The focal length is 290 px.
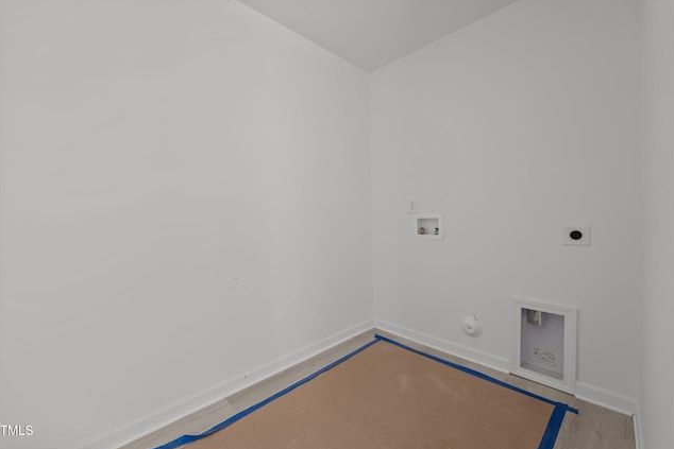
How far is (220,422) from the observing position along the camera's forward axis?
5.11 ft

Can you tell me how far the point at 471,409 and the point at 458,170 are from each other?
1.56 meters

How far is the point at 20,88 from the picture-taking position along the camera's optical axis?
3.94 feet

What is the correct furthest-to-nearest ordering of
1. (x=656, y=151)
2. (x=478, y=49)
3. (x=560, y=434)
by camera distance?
(x=478, y=49) → (x=560, y=434) → (x=656, y=151)

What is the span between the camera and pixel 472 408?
161 cm

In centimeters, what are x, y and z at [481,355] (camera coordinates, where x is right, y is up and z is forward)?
(104, -95, 208)

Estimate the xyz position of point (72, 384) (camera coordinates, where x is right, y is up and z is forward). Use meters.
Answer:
(-1.20, -0.73, 1.31)

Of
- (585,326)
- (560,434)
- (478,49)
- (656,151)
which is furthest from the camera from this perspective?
(478,49)

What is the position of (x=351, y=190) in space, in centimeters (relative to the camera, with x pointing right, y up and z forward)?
(13, 31, 264)

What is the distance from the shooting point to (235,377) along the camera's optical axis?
1845mm

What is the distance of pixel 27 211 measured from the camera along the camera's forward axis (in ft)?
3.98

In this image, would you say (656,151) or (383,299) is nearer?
(656,151)

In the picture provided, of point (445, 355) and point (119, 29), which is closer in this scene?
point (119, 29)

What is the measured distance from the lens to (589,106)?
161cm

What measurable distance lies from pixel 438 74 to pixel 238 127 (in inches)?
63.3

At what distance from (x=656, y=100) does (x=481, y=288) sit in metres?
1.44

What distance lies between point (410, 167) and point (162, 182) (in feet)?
6.06

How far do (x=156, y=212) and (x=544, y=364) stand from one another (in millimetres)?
2522

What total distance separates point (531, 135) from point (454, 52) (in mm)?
894

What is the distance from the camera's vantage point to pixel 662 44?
2.67 feet

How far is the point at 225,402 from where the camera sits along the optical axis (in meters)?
1.73

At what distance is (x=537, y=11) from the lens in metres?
1.78

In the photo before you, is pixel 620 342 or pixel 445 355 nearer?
pixel 620 342
